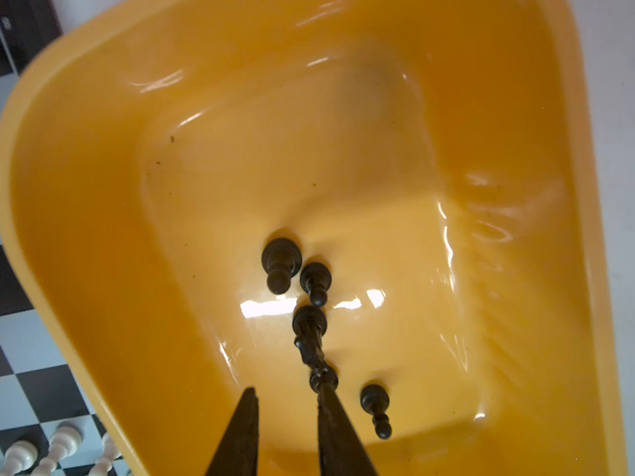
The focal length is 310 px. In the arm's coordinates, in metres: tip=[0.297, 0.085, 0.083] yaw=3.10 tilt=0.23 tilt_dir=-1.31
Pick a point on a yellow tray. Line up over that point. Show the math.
Yellow tray: at (74, 192)
Where the gripper would land: (290, 296)
Gap right in the image ≈ -0.075 m
Gap up in the image ≈ 0.056 m
Image right, in the arm's axes = (cos(yaw), sin(yaw)) = (cos(3.10), sin(3.10)) = (-0.999, 0.042)
Image up, in the arm's axes = (-sin(yaw), cos(yaw)) = (-0.042, -0.999)
Move = gap right · image right + gap up · image up = -0.075 · (-0.999, 0.042) + 0.056 · (-0.042, -0.999) = (0.073, -0.059) m
Target = tip + move = (0.297, 0.085) + (0.073, -0.059) = (0.370, 0.026) m
Length of the move = √(0.073² + (-0.059)²) = 0.094 m
Already lined up (within 0.02 m)? 0.094 ≥ 0.02, so no
